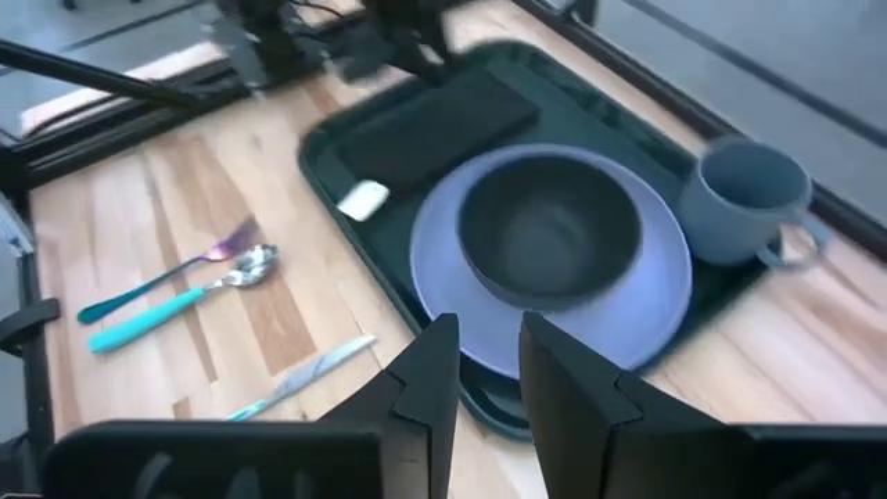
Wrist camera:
How far must you still advance to be level with the small white tag seen at (365, 198)? Give it in millimetres. Reply in plain English. The gripper's remaining advance to be level with the small white tag seen at (365, 198) is 380 millimeters.
The knife seen at (306, 373): how far above or below the gripper axis, as the wrist camera sees it? Give it in millimetres. Reply in plain English. The tool-frame vertical offset from the gripper line to the knife seen at (306, 373) comes out to 188 millimeters down.
Work out how far the gripper fingertips are from the cup seen at (746, 194). Give it in millimetres. Reply in plain English. Right now, the cup seen at (746, 194) is 407 millimeters from the gripper tips.
Determine whether the lavender plate seen at (624, 323) is within 180 millimeters of the end-effector fingertips. Answer yes or no. No.
